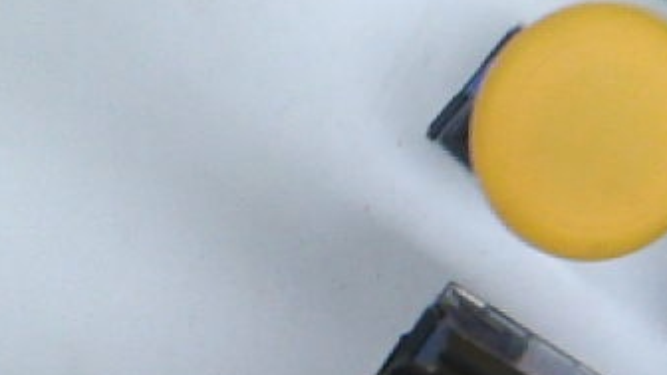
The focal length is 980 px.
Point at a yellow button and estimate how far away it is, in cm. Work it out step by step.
Location: (592, 135)
Opposite edges: (541, 20), (651, 240)
Size in pixels = sqrt((651 - 541)^2 + (240 - 20)^2) = 246 px
Real size ≈ 3.7 cm
Distance from the camera = focal length * real size / size in pixels = 980 * 3.7 / 246 = 14.7 cm
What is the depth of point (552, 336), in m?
0.230
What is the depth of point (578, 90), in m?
0.143
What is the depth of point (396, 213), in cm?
22.0
